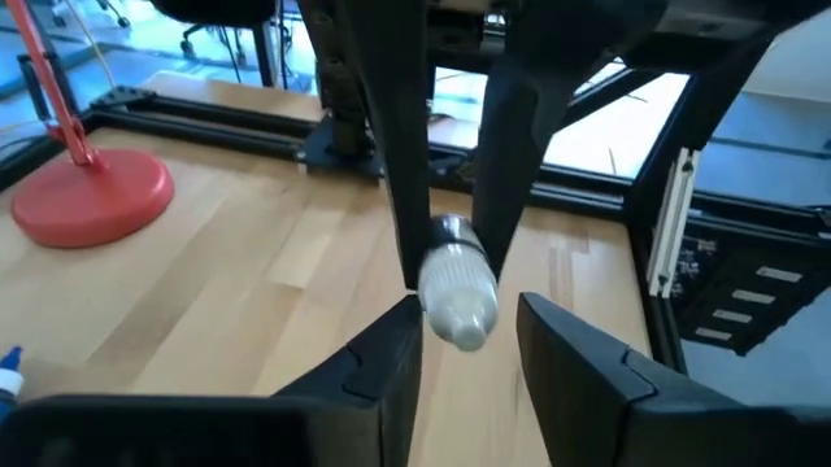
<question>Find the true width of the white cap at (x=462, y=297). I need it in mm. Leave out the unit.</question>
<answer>17</answer>
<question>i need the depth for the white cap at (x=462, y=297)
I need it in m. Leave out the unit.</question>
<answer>0.090</answer>
